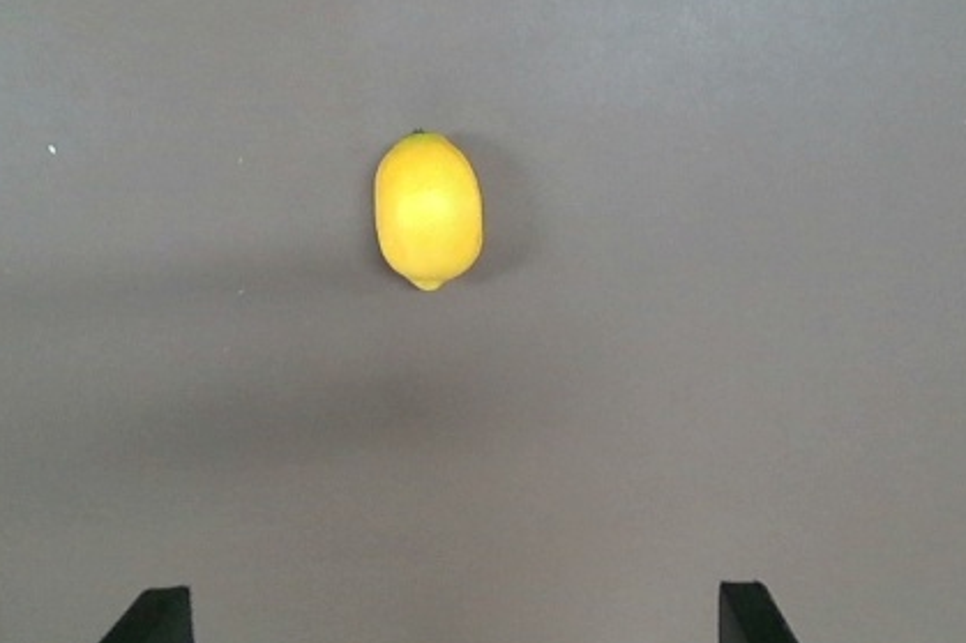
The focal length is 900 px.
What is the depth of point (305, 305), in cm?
57.3
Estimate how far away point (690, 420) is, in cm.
58.1
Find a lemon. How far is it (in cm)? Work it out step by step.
Pixel: (429, 203)
Endpoints: (428, 132), (428, 289)
Size in the image = 289 − 132 = 157 px
Real size ≈ 9.1 cm
Depth = focal length × real size ÷ size in the image = 900 × 9.1 ÷ 157 = 52.2 cm
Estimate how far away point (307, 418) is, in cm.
58.7
